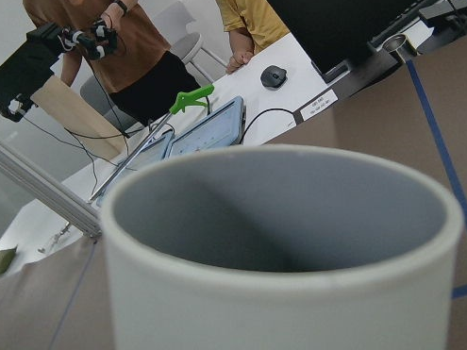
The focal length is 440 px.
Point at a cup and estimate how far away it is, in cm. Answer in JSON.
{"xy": [279, 246], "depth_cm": 14.8}
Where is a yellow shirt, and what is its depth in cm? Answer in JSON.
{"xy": [243, 6], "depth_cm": 170.7}
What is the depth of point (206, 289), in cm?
7.4
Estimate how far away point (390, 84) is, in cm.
71.6
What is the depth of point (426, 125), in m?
0.600
